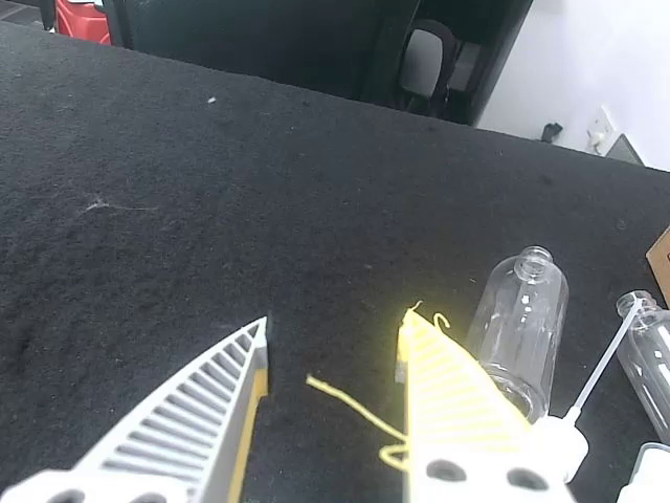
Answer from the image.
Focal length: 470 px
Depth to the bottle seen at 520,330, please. 22.1 cm
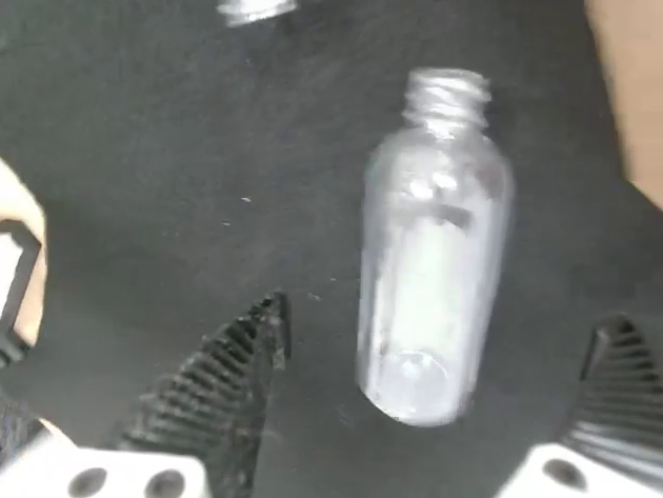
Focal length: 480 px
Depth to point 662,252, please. 17.2 cm
